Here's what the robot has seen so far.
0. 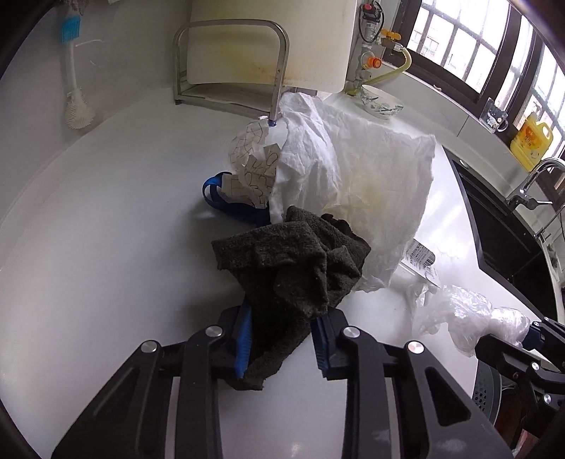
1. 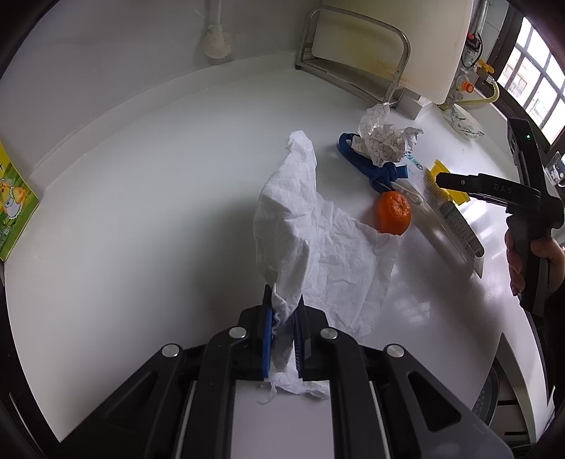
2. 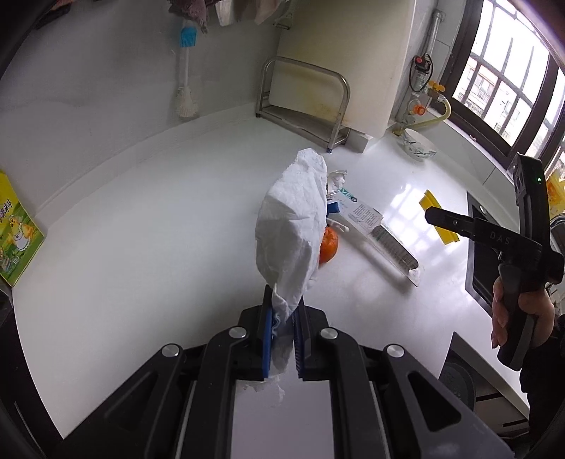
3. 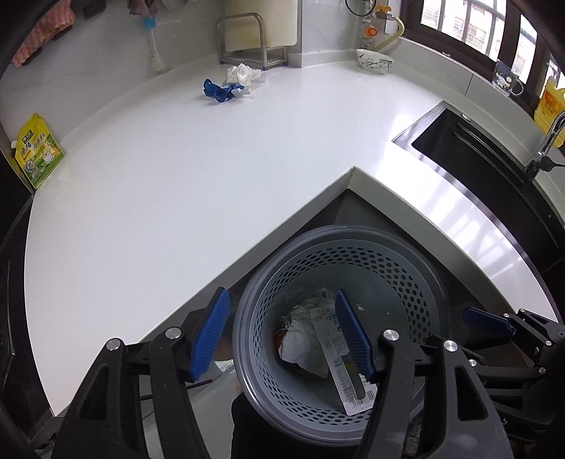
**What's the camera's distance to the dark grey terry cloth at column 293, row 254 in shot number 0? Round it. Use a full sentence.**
From the lens, the dark grey terry cloth at column 293, row 254 in shot number 0 is about 4 in away.

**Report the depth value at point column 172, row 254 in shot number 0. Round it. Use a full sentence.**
Point column 172, row 254 in shot number 0 sits 6 in from the camera.

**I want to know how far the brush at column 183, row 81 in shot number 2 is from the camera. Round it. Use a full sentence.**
The scene depth at the brush at column 183, row 81 in shot number 2 is 11 in.

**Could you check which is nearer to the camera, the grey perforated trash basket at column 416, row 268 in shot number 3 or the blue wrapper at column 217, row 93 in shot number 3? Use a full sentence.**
When the grey perforated trash basket at column 416, row 268 in shot number 3 and the blue wrapper at column 217, row 93 in shot number 3 are compared by distance to the camera, the closer is the grey perforated trash basket.

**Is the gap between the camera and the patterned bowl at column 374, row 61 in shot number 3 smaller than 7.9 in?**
no

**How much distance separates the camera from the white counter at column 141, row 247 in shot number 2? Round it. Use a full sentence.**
In camera coordinates, the white counter at column 141, row 247 in shot number 2 has a depth of 9 in.

